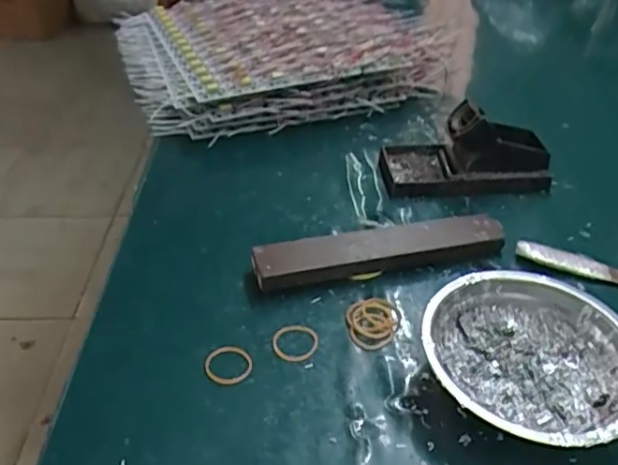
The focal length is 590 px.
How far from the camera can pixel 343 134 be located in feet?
2.02

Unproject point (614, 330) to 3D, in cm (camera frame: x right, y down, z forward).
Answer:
(18.9, 6.0, 36.3)

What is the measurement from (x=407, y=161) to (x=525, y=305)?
0.22m

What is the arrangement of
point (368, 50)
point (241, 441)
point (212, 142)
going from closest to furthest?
point (241, 441) → point (212, 142) → point (368, 50)

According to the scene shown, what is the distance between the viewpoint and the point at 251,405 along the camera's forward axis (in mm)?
361

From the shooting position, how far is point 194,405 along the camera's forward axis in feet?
1.19

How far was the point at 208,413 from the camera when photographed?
0.36m

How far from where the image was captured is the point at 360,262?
1.444 feet

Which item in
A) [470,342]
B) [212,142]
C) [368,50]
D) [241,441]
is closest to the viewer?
[241,441]

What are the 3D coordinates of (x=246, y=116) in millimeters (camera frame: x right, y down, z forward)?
(-63, -118, 598)

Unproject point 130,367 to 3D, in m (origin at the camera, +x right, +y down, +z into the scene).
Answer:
(-0.115, 0.087, 0.380)

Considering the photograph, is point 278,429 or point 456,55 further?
point 456,55

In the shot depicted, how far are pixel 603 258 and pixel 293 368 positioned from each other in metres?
0.27

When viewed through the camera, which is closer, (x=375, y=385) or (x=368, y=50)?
(x=375, y=385)

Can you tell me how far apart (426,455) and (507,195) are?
284 millimetres

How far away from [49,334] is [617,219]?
123.2 cm

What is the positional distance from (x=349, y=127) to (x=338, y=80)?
1.99 inches

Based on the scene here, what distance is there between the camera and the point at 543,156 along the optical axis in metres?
0.54

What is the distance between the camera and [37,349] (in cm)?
135.4

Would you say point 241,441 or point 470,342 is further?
point 470,342

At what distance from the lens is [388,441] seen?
1.109 ft

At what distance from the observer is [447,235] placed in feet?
1.54

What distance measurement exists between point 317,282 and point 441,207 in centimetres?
15.4
